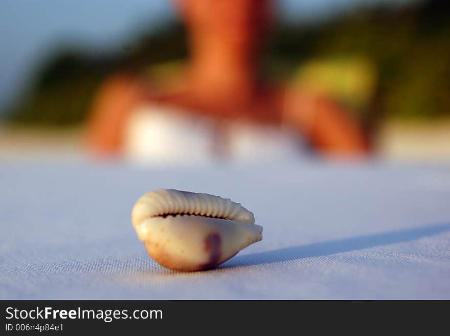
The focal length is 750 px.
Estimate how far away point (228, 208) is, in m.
0.143
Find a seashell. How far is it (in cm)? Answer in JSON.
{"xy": [193, 228], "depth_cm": 13.7}
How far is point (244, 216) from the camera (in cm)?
14.4
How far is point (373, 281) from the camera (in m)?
0.129
